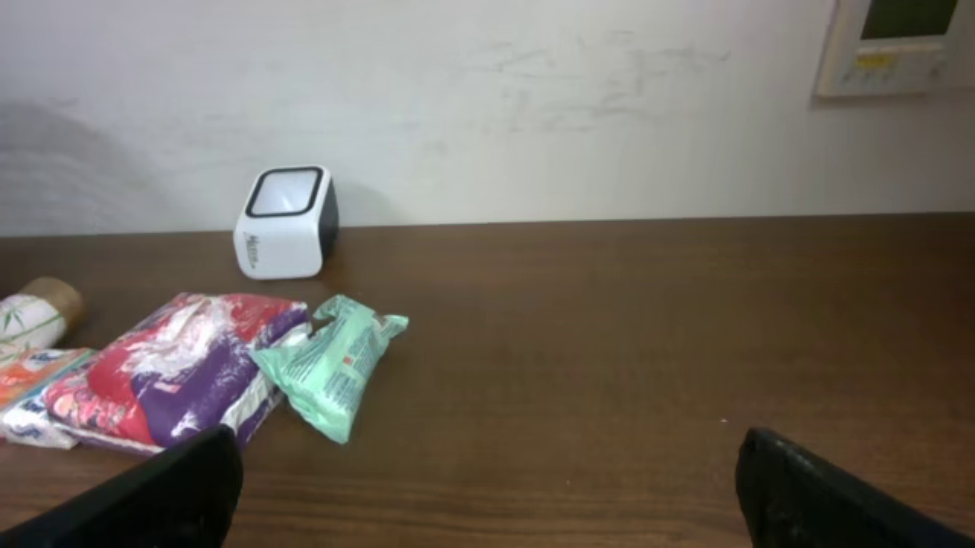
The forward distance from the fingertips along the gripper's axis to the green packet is 20.1 centimetres.
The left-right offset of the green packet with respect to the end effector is 11.0 centimetres to the left.
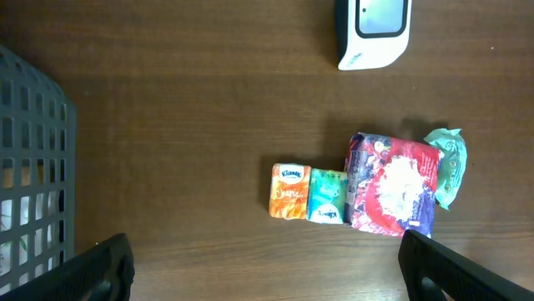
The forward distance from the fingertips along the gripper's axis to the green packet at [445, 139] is 28.7 centimetres.
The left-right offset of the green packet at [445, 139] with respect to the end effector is 25.8 centimetres to the right.
